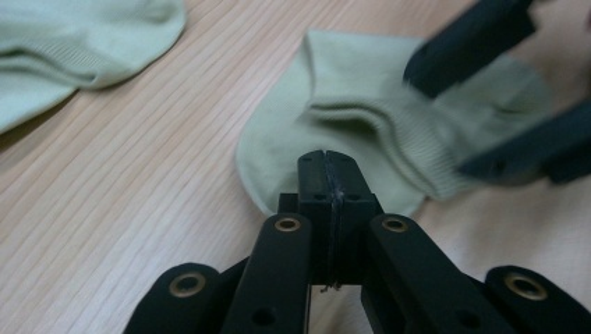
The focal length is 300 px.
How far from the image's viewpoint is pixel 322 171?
8.8 centimetres

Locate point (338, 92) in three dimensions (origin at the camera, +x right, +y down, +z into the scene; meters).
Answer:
(0.017, -0.029, 0.119)

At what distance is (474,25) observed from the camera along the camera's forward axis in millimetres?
77

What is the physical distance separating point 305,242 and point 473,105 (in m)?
0.098

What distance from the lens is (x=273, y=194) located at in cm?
10.0

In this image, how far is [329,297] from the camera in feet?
0.323

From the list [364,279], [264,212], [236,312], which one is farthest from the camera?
[264,212]

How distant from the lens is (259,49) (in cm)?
15.5

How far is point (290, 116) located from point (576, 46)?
0.500 ft

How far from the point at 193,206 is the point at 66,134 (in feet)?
0.238

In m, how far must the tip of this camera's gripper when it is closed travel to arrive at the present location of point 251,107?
0.052

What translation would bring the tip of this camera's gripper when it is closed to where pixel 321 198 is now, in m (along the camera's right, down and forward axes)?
(-0.004, 0.001, -0.035)

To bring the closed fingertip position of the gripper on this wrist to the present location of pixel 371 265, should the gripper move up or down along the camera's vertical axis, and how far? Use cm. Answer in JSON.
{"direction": "down", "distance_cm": 1.7}

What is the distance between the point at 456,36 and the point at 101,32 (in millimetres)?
167

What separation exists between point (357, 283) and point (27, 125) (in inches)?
6.29

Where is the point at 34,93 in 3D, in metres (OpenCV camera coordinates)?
(-0.120, -0.034, 0.138)

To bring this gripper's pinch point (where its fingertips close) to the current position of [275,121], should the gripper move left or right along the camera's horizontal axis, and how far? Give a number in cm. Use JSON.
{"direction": "left", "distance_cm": 1.8}

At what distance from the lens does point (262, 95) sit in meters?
0.141

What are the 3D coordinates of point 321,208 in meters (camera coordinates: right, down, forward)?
(0.007, 0.010, 0.074)

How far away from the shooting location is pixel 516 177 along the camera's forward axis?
2.68 inches

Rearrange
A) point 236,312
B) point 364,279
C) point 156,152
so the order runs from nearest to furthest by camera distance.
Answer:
point 236,312
point 364,279
point 156,152

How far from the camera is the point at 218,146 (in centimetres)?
13.0

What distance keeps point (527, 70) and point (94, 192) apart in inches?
7.80

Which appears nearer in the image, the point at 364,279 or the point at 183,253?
the point at 364,279

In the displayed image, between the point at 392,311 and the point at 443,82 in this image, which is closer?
the point at 392,311

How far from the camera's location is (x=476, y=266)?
10.5cm

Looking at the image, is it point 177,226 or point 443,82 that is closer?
point 443,82
